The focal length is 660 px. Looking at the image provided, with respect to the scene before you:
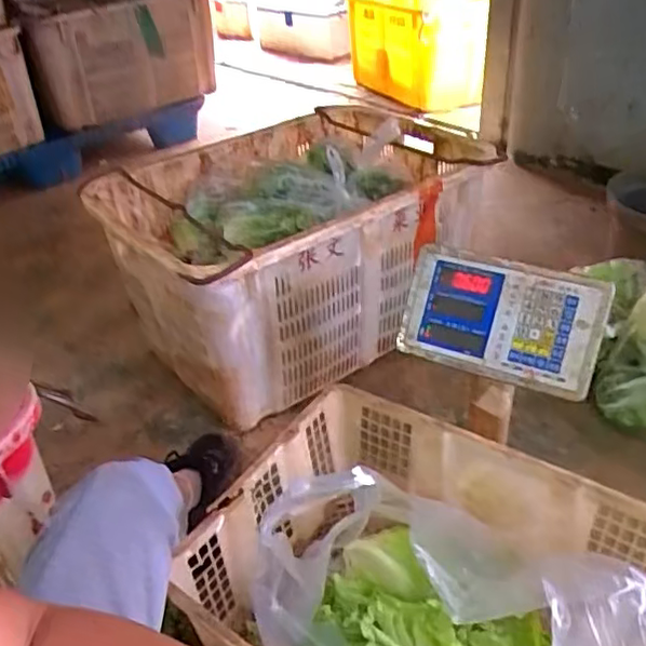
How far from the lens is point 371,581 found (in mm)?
740

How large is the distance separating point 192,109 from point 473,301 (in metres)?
1.769

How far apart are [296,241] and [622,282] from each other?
65.2cm

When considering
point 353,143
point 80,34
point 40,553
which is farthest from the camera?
point 80,34

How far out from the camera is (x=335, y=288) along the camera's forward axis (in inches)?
44.32

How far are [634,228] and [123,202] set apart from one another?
99.7cm

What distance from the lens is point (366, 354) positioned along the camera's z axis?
124.7 centimetres

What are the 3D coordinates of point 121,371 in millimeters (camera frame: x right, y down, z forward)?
(-399, 95, 1306)

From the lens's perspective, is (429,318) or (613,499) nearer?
(613,499)

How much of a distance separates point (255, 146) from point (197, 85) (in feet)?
3.599

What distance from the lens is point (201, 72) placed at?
2.233 m

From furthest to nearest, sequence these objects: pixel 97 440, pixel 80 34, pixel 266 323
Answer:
1. pixel 80 34
2. pixel 97 440
3. pixel 266 323

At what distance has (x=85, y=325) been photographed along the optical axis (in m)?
1.626

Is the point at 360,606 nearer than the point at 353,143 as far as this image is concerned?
Yes

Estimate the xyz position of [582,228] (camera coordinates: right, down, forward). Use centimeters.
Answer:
(57.4, -20.9, 145.7)

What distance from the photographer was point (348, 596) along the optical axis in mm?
700

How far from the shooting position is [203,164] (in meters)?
1.306

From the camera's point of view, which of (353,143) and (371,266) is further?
(353,143)

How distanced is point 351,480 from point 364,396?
0.364 metres

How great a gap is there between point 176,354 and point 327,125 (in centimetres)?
61.0

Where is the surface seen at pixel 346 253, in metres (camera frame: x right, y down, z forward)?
(0.038, -0.115, 1.089)

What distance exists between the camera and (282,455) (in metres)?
0.787

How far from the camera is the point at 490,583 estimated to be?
1.952ft
